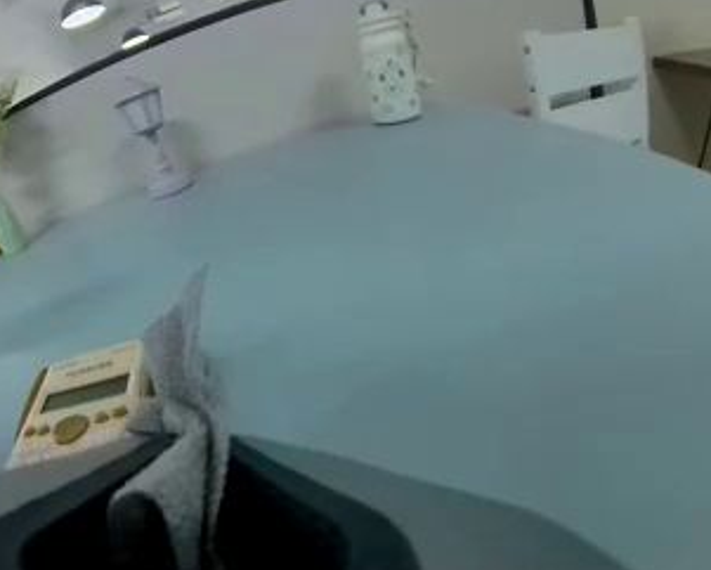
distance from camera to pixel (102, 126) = 475 millimetres
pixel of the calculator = (81, 400)
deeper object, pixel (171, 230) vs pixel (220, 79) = Pixel (220, 79)
